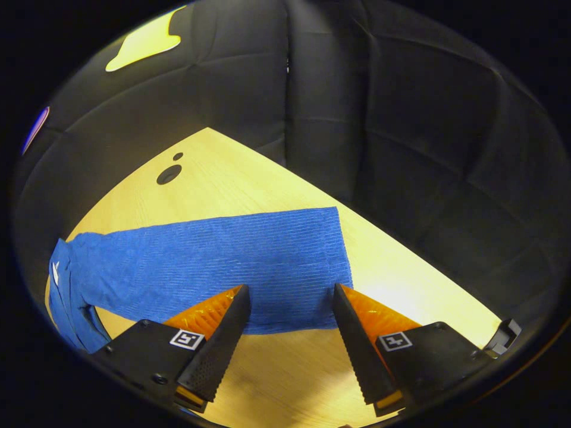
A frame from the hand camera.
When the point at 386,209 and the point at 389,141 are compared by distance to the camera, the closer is the point at 389,141.
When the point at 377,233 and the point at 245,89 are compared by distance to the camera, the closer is the point at 377,233.
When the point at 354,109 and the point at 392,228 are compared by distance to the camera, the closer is the point at 354,109.
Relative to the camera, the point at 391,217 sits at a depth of 0.545 m.
